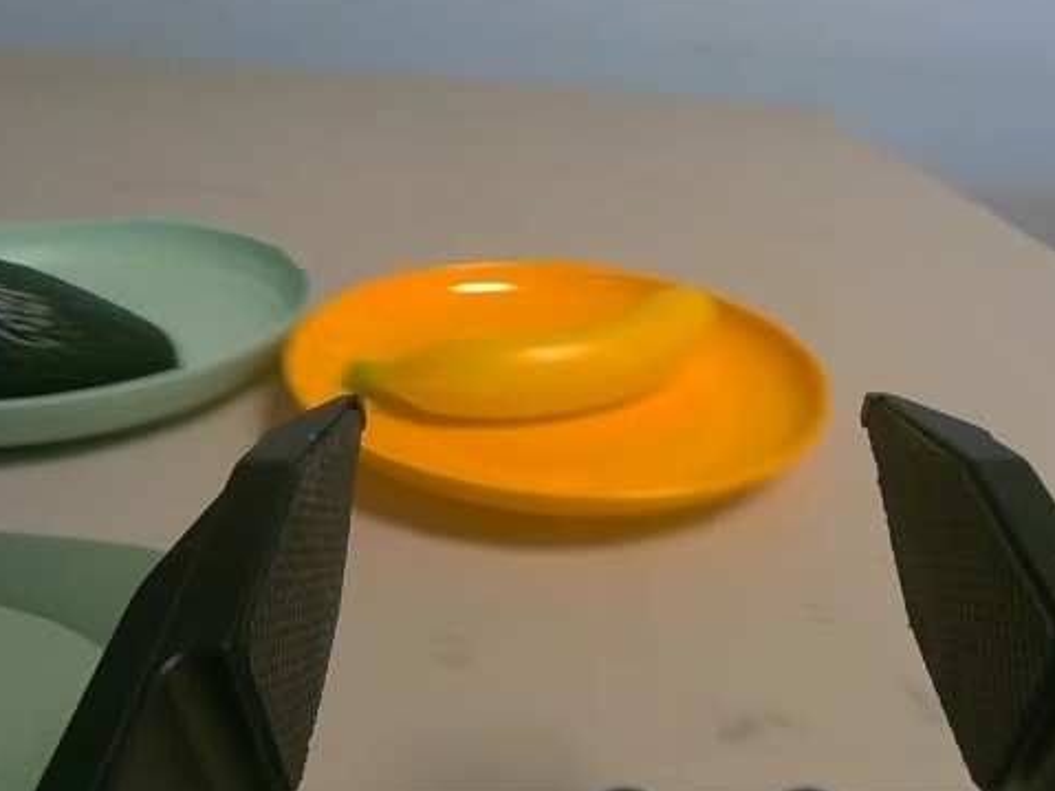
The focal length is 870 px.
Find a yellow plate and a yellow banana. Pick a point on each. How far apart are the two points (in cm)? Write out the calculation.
Yellow plate: pixel (745, 408), depth ≈ 31.7 cm
Yellow banana: pixel (593, 364), depth ≈ 30.4 cm
Gap in the image plane ≈ 5.8 cm
Depth gap = 31.7 − 30.4 = 1.3 cm
Distance = √(gap in the image plane² + depth gap²) = √(5.8² + 1.3²) = 5.9 cm
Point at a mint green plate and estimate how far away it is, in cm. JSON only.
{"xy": [223, 291], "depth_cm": 38.1}
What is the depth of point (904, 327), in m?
0.409
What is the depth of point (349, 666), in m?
0.205
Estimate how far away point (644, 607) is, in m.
0.229
